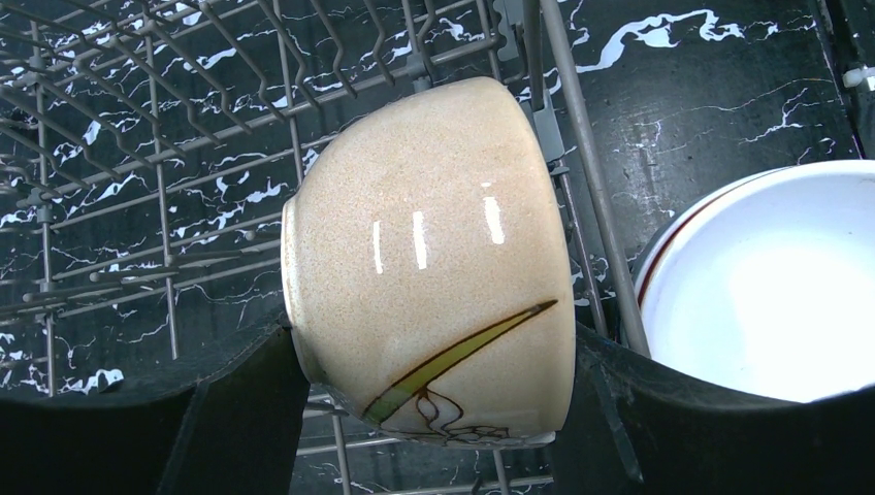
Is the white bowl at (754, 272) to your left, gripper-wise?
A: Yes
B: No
B: No
